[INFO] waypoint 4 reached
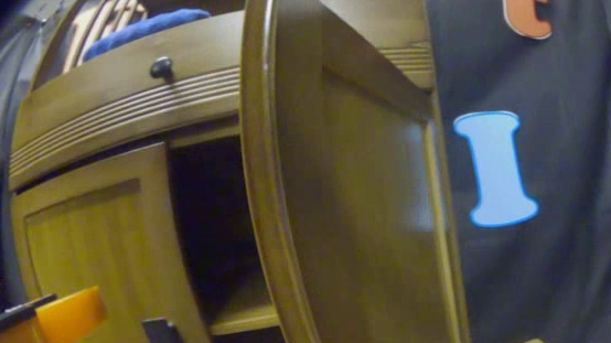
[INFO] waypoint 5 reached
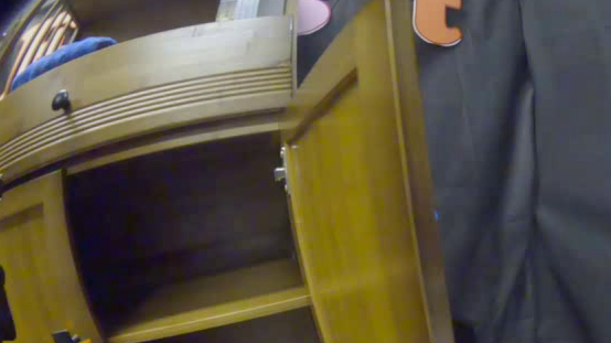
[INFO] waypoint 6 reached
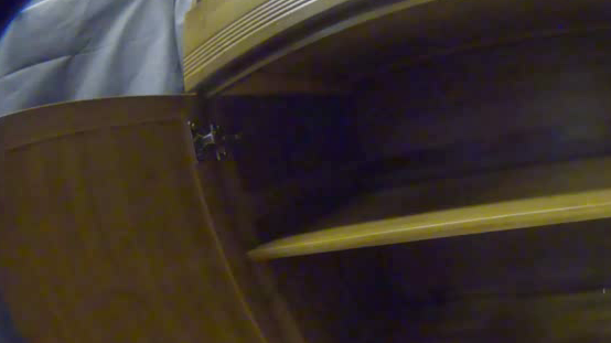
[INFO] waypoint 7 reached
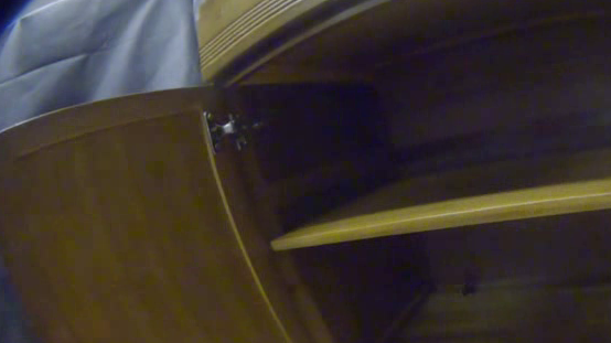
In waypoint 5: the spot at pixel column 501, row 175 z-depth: 34 inches
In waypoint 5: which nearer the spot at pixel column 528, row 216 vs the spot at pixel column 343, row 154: The spot at pixel column 343, row 154
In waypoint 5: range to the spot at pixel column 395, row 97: 5 inches
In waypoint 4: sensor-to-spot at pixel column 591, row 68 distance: 29 inches
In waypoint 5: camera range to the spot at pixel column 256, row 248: 27 inches
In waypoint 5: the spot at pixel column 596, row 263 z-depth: 25 inches
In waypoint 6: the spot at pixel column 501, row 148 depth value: 20 inches
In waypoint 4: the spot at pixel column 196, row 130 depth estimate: 14 inches
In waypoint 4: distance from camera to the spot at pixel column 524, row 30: 31 inches
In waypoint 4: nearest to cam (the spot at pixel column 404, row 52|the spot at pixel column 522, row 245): The spot at pixel column 404, row 52
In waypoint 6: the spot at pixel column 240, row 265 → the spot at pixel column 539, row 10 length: 18 inches
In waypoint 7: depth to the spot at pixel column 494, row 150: 20 inches
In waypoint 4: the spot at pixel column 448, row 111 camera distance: 31 inches
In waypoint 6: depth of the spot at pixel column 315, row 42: 13 inches
